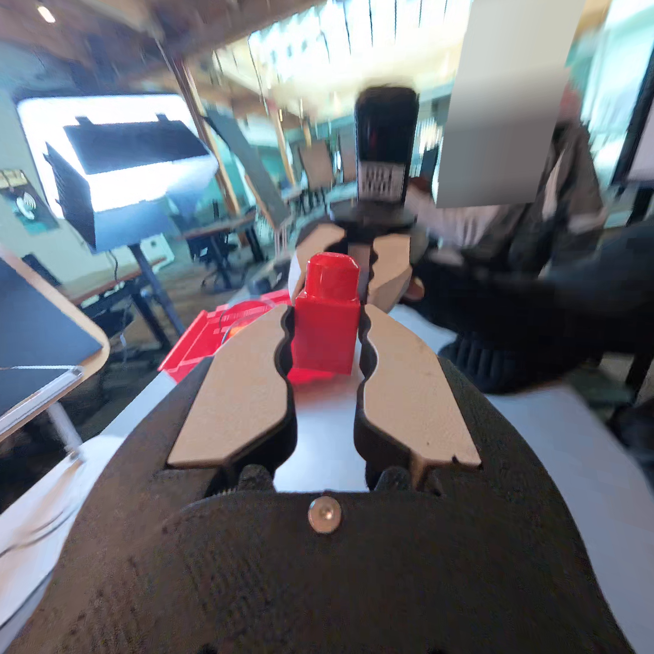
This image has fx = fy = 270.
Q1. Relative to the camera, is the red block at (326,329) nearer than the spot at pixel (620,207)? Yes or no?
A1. yes

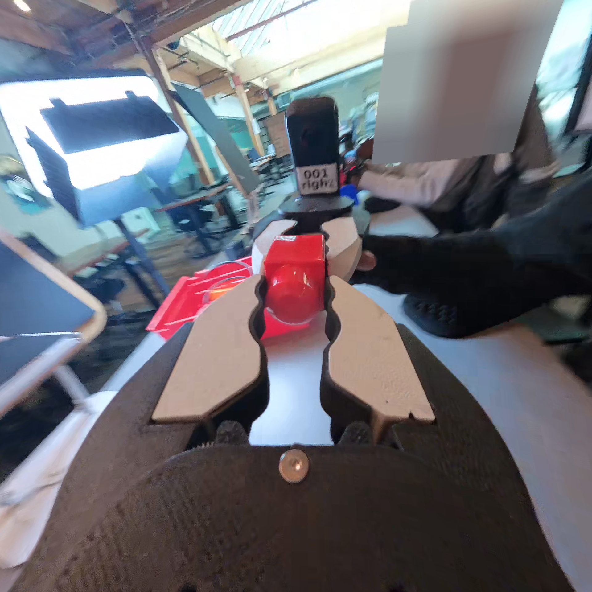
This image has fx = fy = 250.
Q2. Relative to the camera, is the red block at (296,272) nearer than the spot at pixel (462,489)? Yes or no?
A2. no

